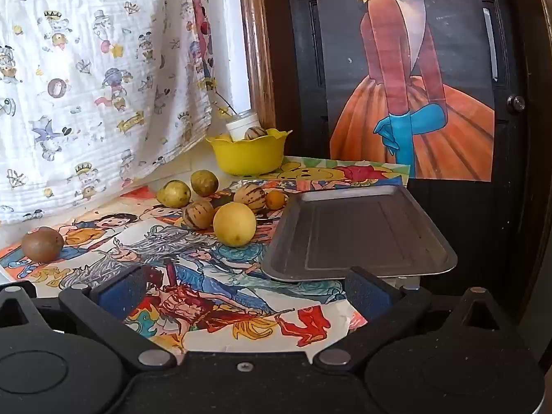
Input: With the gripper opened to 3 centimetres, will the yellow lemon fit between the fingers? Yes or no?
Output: No.
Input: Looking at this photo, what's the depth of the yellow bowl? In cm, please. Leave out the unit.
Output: 71.0
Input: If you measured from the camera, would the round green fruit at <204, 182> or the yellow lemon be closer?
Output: yellow lemon
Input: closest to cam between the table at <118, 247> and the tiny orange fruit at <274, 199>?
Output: table
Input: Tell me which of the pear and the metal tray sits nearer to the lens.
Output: metal tray
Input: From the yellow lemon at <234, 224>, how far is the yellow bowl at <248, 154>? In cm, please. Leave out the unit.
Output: 36.3
